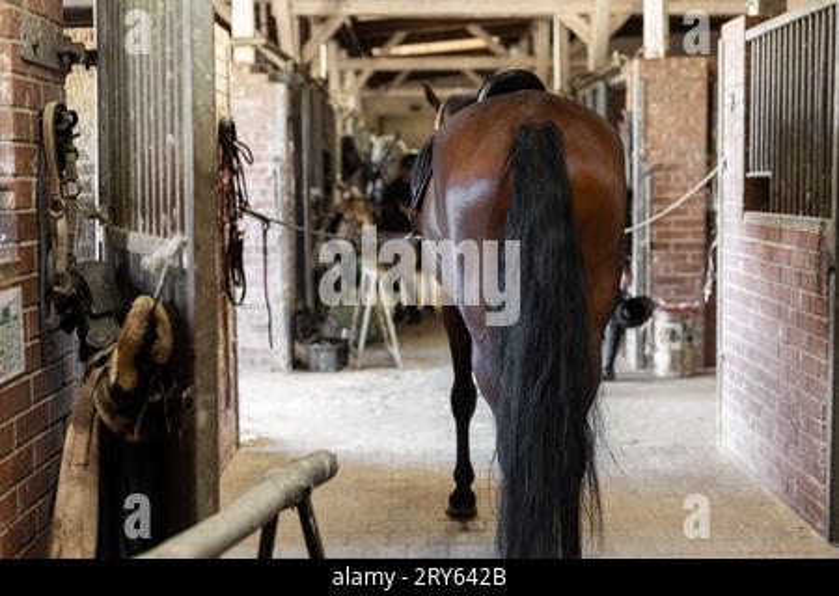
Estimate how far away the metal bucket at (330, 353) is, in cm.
761.3
